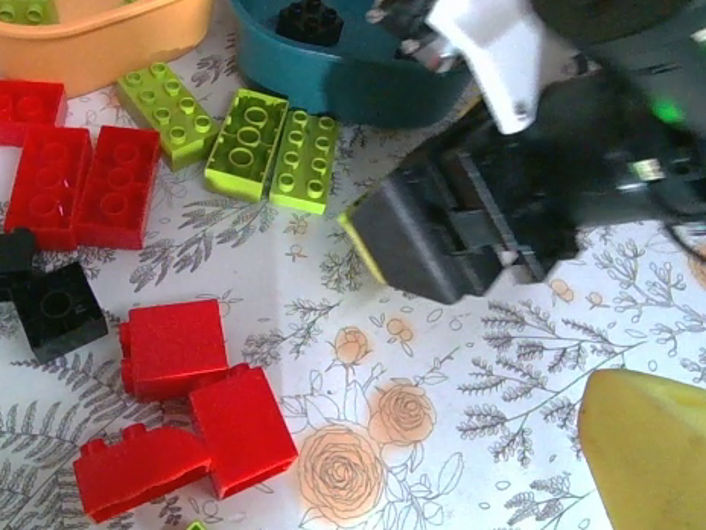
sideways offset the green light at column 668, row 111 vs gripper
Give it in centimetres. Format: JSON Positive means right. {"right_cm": 9.5}
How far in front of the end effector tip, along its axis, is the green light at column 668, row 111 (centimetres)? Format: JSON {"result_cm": 6.9}
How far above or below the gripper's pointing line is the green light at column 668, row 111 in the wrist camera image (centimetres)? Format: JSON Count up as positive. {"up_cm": 2.6}
